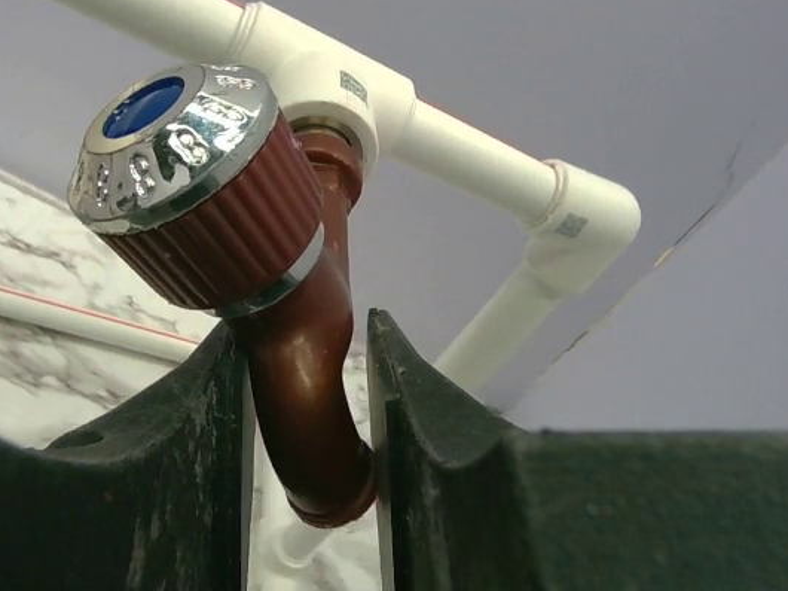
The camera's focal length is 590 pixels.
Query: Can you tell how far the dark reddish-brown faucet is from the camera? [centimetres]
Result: 8.9
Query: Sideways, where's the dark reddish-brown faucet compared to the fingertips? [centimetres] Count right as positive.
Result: -1.2
